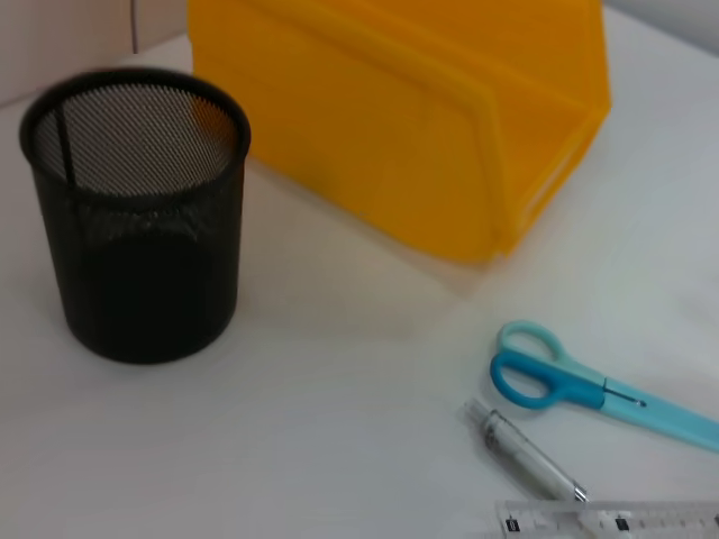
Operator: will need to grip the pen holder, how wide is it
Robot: 0.079 meters.
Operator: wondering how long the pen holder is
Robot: 0.127 meters.
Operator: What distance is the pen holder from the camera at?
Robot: 0.241 meters.
